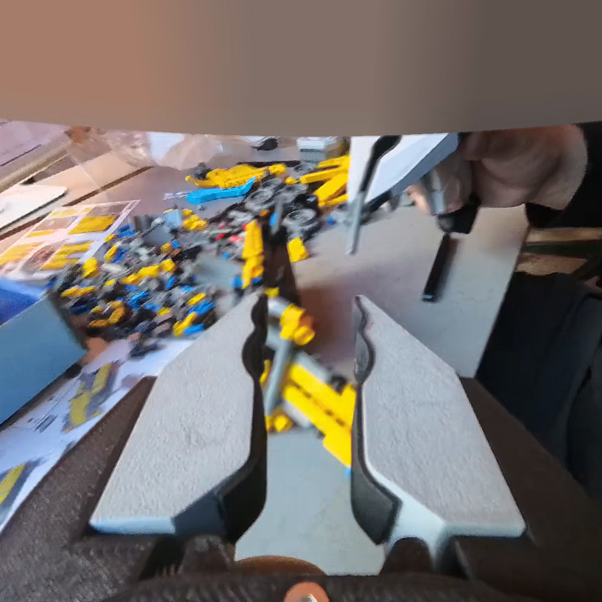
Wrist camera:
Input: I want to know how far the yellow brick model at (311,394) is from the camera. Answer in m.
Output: 0.203 m
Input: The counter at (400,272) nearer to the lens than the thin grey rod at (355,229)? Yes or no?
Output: No
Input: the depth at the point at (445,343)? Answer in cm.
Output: 27.0 cm
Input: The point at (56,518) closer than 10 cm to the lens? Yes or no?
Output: Yes
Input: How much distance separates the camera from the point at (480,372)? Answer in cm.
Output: 36.8 cm
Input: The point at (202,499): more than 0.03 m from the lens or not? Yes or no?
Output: Yes
